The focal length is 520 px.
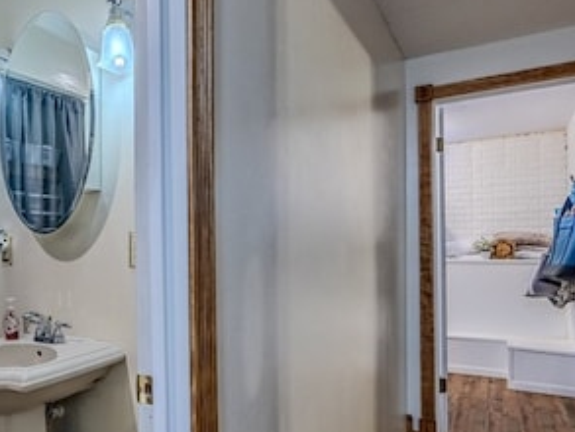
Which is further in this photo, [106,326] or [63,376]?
[106,326]

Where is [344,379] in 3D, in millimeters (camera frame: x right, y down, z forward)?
(185, 580, 1853)

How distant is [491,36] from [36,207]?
2556mm

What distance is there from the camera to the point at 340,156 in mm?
1872

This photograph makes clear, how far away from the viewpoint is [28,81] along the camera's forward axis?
2.03m

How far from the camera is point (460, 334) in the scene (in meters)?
5.07

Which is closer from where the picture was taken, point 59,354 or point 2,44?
point 59,354

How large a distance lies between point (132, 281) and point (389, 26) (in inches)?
75.2

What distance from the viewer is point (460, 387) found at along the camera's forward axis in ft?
14.8

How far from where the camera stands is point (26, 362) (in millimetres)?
1800

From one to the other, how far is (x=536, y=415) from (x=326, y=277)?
291 centimetres

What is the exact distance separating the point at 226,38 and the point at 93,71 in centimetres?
99

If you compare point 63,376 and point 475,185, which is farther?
point 475,185

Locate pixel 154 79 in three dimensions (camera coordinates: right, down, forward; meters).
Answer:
(-0.26, -0.26, 1.00)

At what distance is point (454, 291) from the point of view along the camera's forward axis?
5.23 meters

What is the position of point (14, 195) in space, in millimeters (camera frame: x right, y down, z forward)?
(-1141, -87, 2018)

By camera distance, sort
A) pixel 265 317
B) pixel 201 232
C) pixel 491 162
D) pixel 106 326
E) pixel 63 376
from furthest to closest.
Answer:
pixel 491 162 > pixel 106 326 > pixel 63 376 > pixel 265 317 > pixel 201 232

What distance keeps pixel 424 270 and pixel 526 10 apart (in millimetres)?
1422

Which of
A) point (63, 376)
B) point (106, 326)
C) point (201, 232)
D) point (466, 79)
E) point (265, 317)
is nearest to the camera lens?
point (201, 232)

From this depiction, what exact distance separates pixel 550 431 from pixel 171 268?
3392 millimetres

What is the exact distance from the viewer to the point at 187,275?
0.98 meters

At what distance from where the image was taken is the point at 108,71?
73.6 inches

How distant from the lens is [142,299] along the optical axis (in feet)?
3.25
